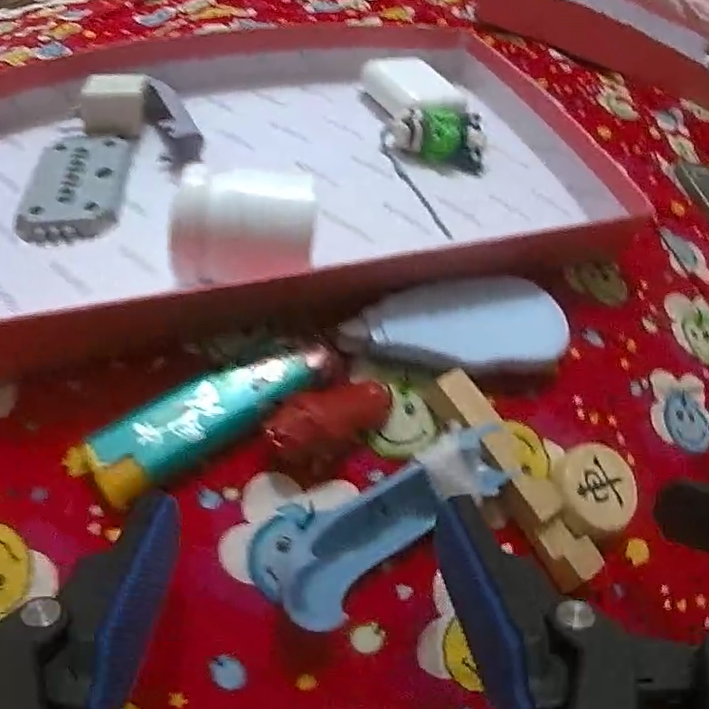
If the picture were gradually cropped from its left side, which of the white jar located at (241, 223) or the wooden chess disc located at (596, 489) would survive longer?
The wooden chess disc
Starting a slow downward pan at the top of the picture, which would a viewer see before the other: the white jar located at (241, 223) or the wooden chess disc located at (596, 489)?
The white jar
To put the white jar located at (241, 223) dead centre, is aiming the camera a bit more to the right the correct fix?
No
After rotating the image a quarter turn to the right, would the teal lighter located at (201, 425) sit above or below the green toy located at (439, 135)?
Above
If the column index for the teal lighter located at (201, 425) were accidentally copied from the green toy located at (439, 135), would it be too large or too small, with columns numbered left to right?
Too large
